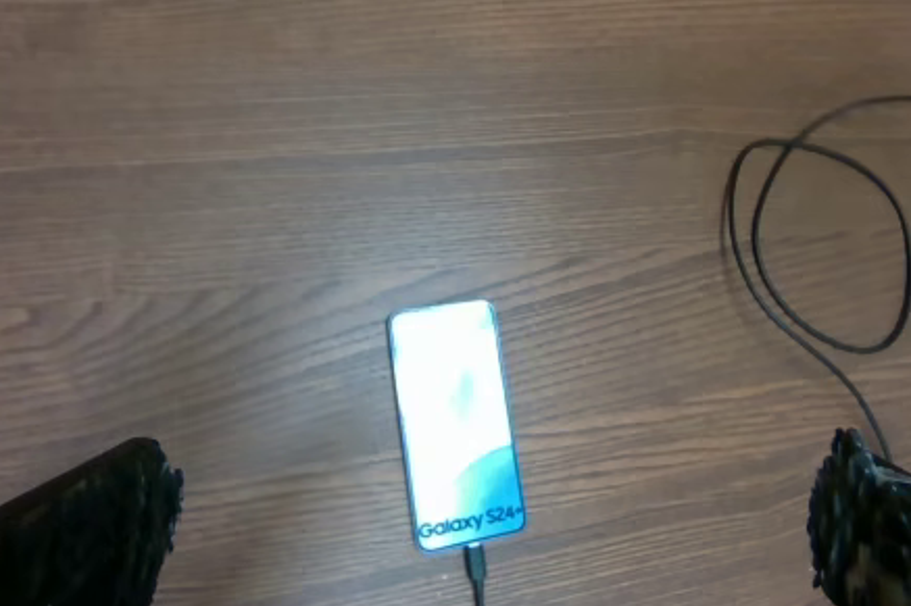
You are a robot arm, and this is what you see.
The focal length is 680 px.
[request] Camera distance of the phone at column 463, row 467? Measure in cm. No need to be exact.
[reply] 46cm.
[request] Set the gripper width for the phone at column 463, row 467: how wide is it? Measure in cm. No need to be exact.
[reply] 8cm.
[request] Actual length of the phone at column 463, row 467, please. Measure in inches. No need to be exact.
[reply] 6in.
